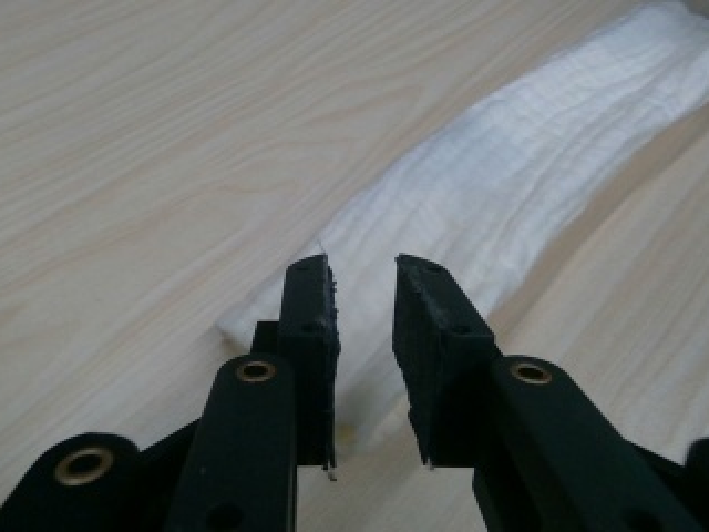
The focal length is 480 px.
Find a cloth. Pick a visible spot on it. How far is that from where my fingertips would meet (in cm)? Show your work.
Where the fingertips would meet: at (362, 298), depth ≈ 11.4 cm
Cloth: at (468, 205), depth ≈ 19.1 cm
Ahead = object depth − fingertip depth = 19.1 − 11.4 = 7.7 cm
Right of the fingertips ≈ 4.9 cm
Down from the fingertips ≈ -3.2 cm
Total distance = √(ahead² + right² + down²) = √(7.7² + 4.9² + (-3.2)²) = 9.7 cm
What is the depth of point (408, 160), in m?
0.20
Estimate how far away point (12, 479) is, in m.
0.15
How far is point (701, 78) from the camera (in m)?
0.24
